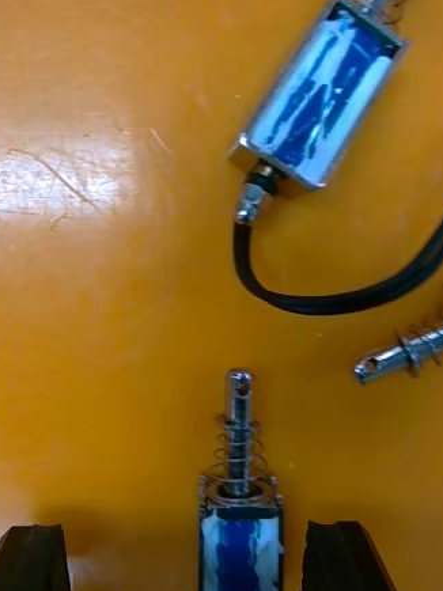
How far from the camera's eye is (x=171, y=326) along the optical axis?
0.103 m

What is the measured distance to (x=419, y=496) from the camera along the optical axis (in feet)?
0.368

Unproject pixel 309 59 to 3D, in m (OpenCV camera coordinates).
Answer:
(0.014, -0.038, 0.086)

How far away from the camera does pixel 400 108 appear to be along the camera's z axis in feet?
0.331

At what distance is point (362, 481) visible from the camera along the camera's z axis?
0.111m

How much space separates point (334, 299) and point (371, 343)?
0.100 feet

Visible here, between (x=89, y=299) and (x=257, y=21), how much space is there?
6.0 centimetres

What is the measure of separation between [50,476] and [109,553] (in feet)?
0.067

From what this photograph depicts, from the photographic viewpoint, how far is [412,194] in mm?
103

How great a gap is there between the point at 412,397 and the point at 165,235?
59mm

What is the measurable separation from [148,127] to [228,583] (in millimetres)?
85

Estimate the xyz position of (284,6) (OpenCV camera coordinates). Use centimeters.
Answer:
(1.1, -5.3, 9.7)

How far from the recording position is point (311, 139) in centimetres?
8.7

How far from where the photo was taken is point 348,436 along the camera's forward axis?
109 millimetres

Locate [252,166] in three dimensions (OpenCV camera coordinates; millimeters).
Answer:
(5, -22, 93)

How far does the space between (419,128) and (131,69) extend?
0.180ft

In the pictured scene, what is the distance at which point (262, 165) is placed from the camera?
8.9 cm

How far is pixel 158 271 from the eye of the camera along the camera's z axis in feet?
0.332
